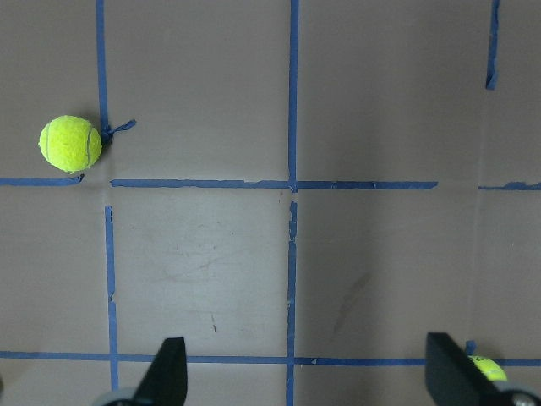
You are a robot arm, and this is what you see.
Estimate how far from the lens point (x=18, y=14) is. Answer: about 0.486 metres
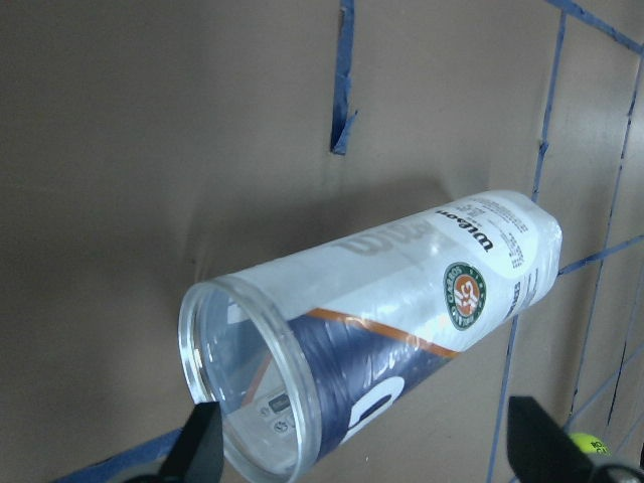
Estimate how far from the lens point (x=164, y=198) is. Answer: about 0.175 metres
